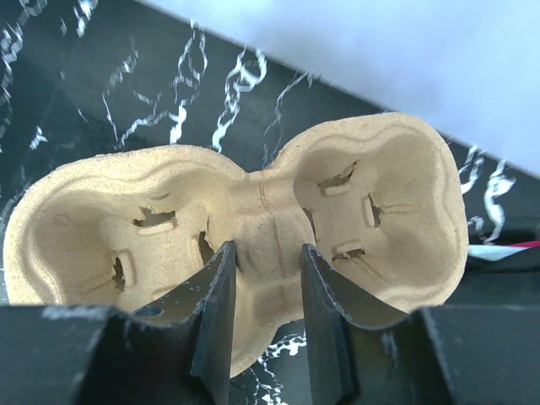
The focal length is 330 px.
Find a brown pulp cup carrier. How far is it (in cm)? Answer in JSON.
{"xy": [364, 187], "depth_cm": 19.2}
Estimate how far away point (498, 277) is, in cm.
24.1
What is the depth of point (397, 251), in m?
0.185
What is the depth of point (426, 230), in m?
0.172
